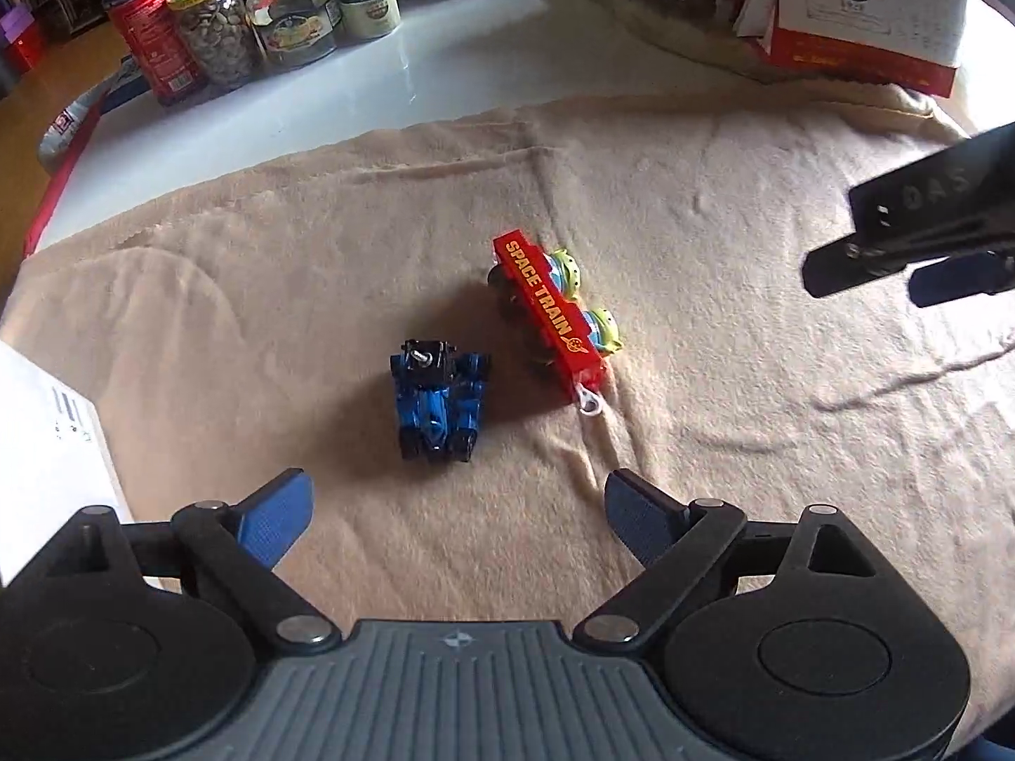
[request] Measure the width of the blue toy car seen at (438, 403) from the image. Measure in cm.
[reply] ~4.2 cm
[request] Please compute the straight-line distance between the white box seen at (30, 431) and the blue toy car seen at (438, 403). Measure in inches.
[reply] ~8.5 in
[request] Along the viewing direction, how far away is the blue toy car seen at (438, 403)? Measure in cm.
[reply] ~23.4 cm
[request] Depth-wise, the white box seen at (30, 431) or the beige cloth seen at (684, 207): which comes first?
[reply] The white box
